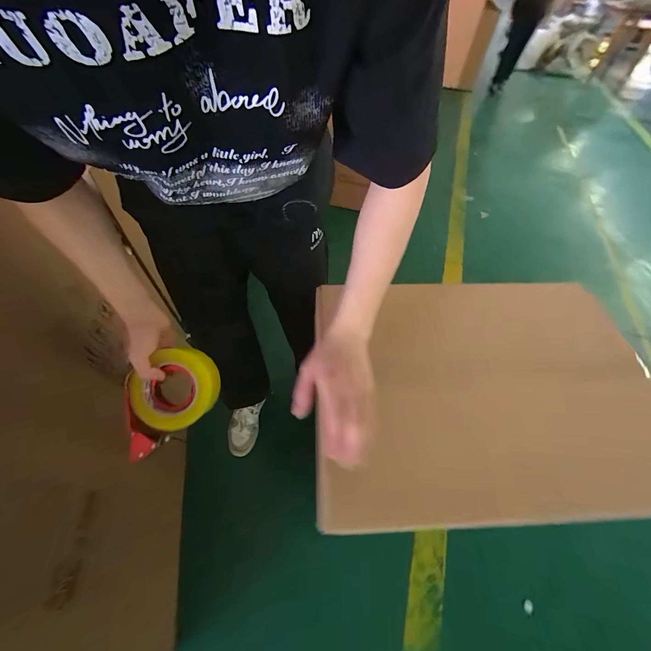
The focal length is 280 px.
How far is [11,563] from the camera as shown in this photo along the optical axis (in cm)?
43.8

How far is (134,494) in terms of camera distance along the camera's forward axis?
29.66 inches

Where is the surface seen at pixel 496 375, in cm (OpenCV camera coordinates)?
(35.2, 10.3, 57.7)

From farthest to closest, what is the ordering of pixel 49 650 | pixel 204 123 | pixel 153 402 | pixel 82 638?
pixel 82 638
pixel 49 650
pixel 153 402
pixel 204 123

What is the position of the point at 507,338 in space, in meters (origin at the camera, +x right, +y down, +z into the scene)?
(0.364, 0.026, 0.561)

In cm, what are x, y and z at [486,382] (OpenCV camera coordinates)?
(33.7, 12.0, 58.8)

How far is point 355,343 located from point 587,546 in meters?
1.467

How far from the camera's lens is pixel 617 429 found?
0.431 metres

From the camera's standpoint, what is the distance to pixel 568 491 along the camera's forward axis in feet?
1.499

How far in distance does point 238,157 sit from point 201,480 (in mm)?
1099

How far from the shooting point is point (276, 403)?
1461 mm

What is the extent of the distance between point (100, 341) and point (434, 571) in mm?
1165

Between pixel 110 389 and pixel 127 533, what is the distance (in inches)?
14.40

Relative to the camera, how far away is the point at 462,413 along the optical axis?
23.94 inches

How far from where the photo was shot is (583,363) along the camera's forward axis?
47.0cm

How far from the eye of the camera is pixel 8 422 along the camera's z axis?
1.292 feet

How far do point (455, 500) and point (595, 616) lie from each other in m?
1.016

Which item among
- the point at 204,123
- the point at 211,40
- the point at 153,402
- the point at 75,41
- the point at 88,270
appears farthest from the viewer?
the point at 153,402

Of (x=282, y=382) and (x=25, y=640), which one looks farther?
(x=282, y=382)

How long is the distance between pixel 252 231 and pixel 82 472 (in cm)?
62.2

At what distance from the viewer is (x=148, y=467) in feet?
2.709

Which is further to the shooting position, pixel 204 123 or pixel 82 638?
pixel 82 638

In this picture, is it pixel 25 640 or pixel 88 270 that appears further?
pixel 25 640
